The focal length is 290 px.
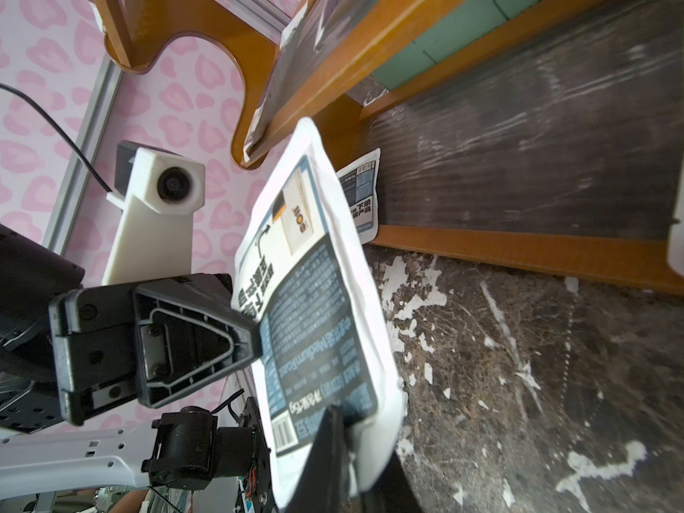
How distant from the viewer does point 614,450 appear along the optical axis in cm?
13.5

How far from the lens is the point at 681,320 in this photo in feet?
0.420

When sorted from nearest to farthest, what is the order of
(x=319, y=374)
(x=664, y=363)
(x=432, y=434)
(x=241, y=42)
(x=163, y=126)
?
(x=319, y=374) < (x=664, y=363) < (x=432, y=434) < (x=241, y=42) < (x=163, y=126)

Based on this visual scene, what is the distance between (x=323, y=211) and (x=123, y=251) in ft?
0.409

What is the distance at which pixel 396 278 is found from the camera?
303 mm

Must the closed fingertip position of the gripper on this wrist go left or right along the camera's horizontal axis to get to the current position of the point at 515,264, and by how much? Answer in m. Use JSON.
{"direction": "right", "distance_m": 0.105}

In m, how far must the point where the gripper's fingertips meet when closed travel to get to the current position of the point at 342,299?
0.038

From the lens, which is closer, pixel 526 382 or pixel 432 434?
pixel 526 382

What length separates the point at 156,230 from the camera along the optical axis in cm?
17.1

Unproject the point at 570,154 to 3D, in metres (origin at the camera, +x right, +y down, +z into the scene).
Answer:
(0.151, -0.062, 0.186)

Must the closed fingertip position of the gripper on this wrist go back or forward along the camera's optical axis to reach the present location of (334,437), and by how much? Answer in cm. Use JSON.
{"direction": "back", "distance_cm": 1.8}

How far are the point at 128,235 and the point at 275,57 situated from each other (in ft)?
0.944

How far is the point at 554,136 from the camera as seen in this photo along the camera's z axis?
7.79 inches

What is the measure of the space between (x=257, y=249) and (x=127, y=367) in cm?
9.5

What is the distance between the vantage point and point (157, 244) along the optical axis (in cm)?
17.2

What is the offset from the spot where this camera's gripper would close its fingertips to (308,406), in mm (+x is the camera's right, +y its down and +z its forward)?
(-15, 1, 13)

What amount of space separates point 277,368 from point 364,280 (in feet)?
0.192

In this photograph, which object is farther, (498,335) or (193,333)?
(498,335)

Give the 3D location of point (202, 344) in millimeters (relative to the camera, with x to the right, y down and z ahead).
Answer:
(-79, 47, 165)

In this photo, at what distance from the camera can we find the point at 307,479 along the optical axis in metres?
0.064

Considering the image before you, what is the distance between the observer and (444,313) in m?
0.239

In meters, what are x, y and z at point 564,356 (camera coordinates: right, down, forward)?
(0.128, 0.054, 0.162)

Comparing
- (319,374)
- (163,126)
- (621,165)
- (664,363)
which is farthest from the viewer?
(163,126)

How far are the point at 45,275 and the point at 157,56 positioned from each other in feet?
0.801

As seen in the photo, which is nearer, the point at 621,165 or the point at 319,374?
the point at 319,374

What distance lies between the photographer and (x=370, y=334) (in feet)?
0.293

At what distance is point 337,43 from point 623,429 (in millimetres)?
220
